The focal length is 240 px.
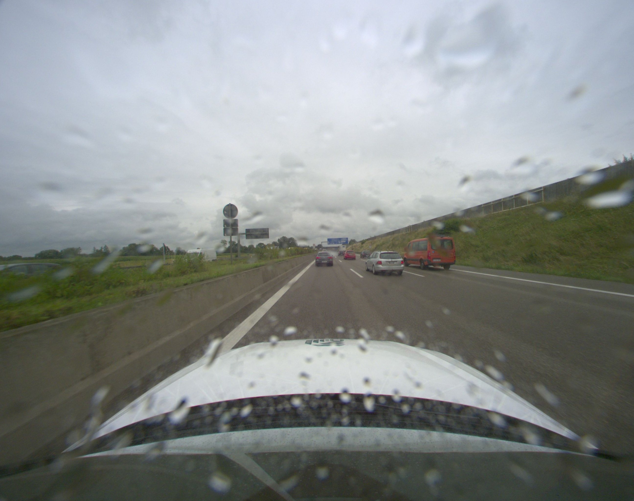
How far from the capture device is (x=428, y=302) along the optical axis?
21.9ft

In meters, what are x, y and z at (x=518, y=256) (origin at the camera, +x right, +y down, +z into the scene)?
(17.07, 0.61, 20.53)

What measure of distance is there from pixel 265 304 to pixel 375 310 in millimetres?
3036

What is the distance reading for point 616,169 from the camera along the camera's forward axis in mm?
20502

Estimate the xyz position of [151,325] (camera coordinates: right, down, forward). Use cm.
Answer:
(-231, 103, 322)

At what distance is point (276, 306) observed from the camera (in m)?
6.41

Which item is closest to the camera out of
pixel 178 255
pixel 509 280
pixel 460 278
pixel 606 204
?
pixel 178 255

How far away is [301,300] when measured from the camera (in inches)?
285

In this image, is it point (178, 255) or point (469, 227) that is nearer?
point (178, 255)

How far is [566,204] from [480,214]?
53.4ft

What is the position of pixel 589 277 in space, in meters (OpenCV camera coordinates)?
(13.17, 1.37, 11.64)

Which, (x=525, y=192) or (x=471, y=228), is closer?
(x=525, y=192)

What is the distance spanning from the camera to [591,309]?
566 centimetres

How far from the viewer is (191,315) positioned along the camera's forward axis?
411 centimetres

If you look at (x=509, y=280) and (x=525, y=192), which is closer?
(x=509, y=280)

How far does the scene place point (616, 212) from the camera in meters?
17.3

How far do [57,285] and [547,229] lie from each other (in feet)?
101

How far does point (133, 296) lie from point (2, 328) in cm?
140

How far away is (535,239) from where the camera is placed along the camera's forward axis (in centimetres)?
2076

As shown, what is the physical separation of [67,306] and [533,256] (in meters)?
24.9

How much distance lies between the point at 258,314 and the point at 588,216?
27.2 m

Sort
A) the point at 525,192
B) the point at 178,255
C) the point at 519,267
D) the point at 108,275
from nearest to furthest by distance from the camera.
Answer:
the point at 108,275 → the point at 178,255 → the point at 519,267 → the point at 525,192

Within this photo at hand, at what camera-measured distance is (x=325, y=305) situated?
655cm
